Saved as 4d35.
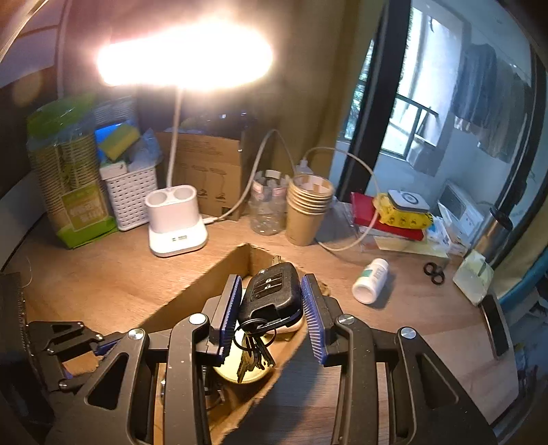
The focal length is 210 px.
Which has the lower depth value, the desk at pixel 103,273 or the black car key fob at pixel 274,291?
the black car key fob

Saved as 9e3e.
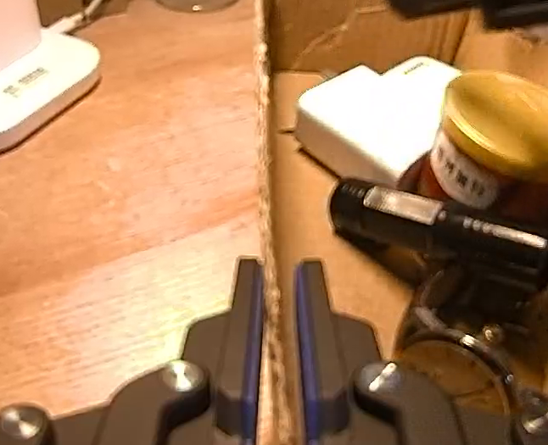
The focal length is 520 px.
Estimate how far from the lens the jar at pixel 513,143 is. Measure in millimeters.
149 millimeters

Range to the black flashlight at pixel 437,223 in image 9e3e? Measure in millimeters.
162 millimeters

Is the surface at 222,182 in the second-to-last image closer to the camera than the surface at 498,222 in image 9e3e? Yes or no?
no

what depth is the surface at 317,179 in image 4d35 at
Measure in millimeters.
349 millimeters

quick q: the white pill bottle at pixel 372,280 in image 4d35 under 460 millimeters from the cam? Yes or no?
yes

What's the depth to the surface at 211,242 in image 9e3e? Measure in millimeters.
200 millimeters

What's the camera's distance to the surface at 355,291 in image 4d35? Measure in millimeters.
289 millimeters

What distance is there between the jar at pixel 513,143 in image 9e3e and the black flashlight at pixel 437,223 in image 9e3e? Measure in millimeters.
36 millimeters

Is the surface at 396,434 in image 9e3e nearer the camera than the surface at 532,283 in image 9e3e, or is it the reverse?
the surface at 396,434 in image 9e3e

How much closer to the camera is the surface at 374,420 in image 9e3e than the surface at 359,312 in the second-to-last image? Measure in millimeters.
198 millimeters

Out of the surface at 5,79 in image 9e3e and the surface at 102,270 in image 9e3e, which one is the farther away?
the surface at 5,79 in image 9e3e

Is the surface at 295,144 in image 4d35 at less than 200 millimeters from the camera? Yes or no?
no

